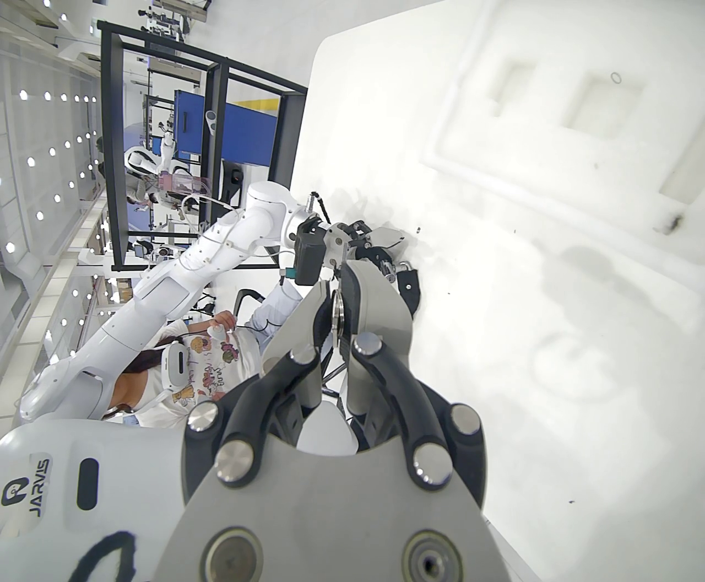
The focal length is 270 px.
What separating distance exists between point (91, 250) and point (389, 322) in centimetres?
531.8

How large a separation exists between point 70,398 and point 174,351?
460 millimetres

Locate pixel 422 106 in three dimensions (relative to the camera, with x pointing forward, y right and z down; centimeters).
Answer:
(38.0, 12.3, -26.0)

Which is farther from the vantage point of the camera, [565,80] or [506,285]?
[506,285]

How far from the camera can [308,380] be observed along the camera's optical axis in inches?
3.16

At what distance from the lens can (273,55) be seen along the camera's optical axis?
85.82 inches

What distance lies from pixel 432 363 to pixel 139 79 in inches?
251.43

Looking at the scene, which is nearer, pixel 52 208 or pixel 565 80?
pixel 565 80

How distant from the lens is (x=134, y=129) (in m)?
3.689

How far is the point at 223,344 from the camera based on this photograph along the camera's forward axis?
1021 millimetres

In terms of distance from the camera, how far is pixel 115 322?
522 millimetres

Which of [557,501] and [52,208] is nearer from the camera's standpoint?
[557,501]

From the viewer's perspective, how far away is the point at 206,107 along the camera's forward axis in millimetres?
1119

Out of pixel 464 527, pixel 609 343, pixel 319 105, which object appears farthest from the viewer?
pixel 319 105

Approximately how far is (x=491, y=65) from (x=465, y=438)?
0.368 metres

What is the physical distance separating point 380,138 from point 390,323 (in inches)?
17.74

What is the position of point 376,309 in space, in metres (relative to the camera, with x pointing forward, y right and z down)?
(0.095, 0.013, 0.011)

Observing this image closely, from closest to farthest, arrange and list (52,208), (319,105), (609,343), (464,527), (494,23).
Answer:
(464,527)
(609,343)
(494,23)
(319,105)
(52,208)

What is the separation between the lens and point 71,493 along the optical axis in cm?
29.9

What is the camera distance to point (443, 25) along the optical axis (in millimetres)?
339

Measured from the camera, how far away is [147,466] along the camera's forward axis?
37.2 cm

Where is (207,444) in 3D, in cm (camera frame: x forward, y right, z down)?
(6.6, -3.4, 4.2)

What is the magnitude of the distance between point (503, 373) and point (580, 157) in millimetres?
241
